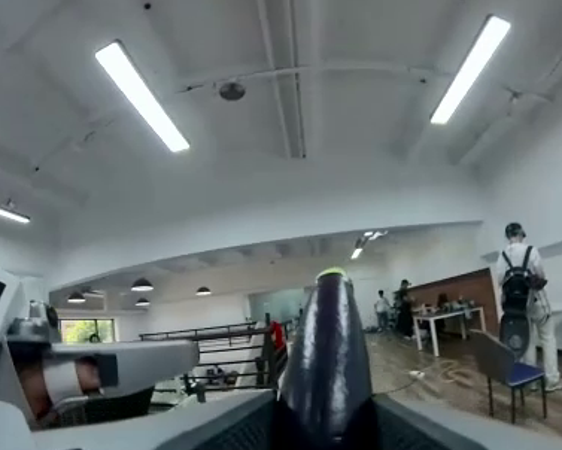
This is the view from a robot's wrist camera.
1. Is the separation between the point at 172,225 and the camera under 500 cm? Answer yes or no.
yes
2. Less than 80 cm between the lens and the point at 473,368? Answer yes or no.
no
3. i need the depth for the point at 212,121
(in centimetres)
around 309 cm
4. If I'm looking through this camera, how far away is the point at 236,209, in centimetres?
around 345 cm
5. Which one is less deep in the scene, the point at 349,93 or the point at 275,230?
the point at 349,93
6. Give the depth of the point at 209,176 relative to the camera. (in centimetres)
around 372 cm
7. Tell me the distance between the point at 473,368 and the point at 349,93. (in centimetres)
around 402 cm
